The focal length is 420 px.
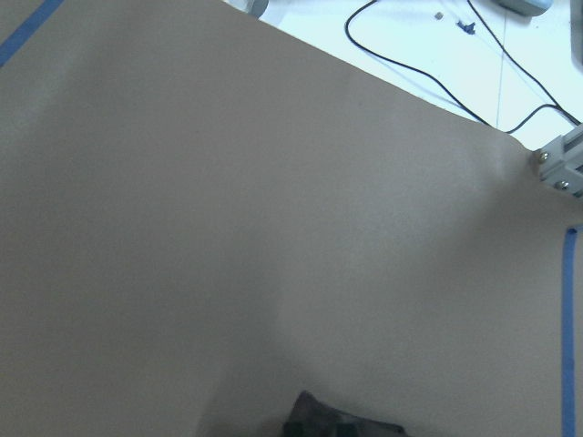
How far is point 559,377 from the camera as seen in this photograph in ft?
0.871

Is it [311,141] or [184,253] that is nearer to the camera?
[184,253]

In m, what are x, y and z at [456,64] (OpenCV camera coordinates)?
(0.213, -0.203, 0.547)

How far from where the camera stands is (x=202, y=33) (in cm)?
30.0

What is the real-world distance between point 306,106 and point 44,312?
0.671ft

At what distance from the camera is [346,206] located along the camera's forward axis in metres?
0.274

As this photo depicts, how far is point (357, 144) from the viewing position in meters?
0.298

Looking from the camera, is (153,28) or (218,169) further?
(153,28)

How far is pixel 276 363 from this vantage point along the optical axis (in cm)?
22.0

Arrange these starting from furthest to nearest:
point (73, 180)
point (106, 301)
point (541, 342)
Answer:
point (541, 342)
point (73, 180)
point (106, 301)

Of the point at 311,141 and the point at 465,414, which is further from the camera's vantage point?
the point at 311,141

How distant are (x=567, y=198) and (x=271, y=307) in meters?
0.259

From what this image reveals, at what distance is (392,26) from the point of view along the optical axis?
540 mm

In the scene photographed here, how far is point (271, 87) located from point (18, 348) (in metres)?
0.215

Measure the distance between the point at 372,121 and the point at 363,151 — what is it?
0.097ft

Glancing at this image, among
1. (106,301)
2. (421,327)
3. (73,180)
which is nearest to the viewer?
(106,301)

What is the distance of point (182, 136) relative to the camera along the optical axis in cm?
26.1

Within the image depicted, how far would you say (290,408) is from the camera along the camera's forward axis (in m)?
0.212

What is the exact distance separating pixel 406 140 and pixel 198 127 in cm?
15.1

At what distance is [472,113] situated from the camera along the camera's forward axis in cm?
51.5

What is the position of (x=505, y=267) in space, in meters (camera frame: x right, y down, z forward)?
(0.145, 0.032, 0.289)

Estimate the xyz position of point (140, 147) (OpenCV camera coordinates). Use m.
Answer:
(-0.089, -0.043, 0.249)

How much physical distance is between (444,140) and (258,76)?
0.149m
